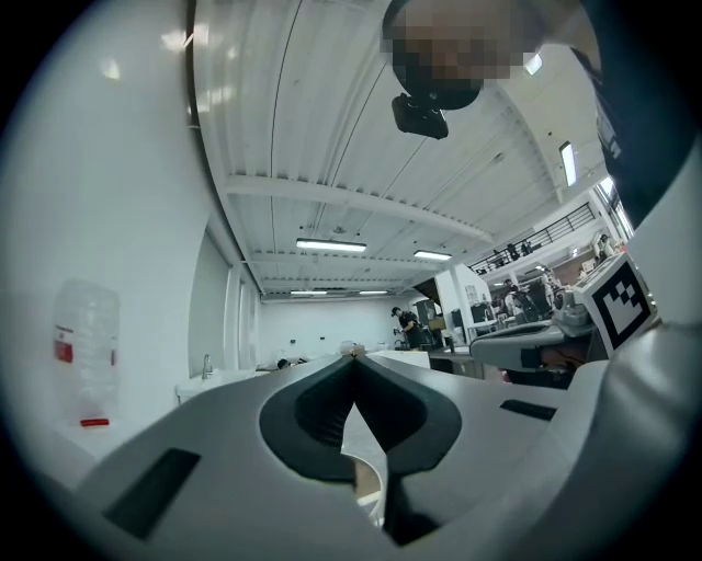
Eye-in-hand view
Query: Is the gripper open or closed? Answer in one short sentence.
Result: The gripper's fingertips are together, so it looks closed.
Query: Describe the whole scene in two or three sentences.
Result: A fisheye view from a gripper shows a large white indoor workspace with a ribbed ceiling and strip lights. A clear plastic container with red markings stands at the left near a white wall, and a faucet is visible further back. A person with a blurred face leans in at the top right, and more people and equipment are in the background on the right.
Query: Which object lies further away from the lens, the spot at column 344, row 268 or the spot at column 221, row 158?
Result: spot at column 344, row 268
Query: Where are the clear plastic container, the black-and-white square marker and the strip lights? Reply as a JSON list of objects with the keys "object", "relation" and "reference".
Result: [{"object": "clear plastic container", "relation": "next to", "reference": "white wall"}, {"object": "black-and-white square marker", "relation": "on", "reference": "white block at the right"}, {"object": "strip lights", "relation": "on", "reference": "ceiling"}]
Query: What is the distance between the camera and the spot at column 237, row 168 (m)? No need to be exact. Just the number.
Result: 1.4
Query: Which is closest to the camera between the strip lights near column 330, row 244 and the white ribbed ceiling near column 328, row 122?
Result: white ribbed ceiling
